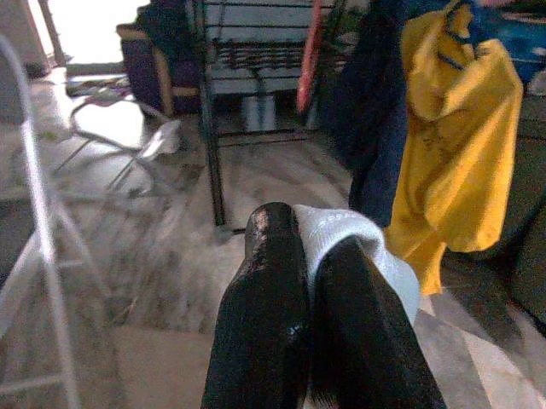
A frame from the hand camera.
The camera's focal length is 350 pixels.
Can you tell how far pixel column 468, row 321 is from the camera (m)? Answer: Its depth is about 0.897 m.
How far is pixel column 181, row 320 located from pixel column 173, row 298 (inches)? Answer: roughly 2.7 in
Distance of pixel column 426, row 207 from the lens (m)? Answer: 0.644 m from the camera.
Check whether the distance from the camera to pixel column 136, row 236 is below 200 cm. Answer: Yes
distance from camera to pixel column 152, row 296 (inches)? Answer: It's 34.1 in away.
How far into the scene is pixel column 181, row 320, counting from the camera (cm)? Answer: 82.4 cm, roughly.
